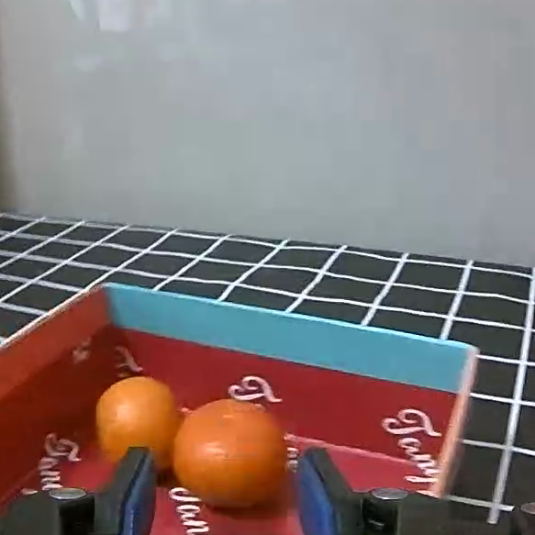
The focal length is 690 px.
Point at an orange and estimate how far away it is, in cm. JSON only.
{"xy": [230, 458], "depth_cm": 23.2}
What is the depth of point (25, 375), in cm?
26.2
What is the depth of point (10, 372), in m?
0.26
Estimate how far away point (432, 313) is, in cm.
39.1
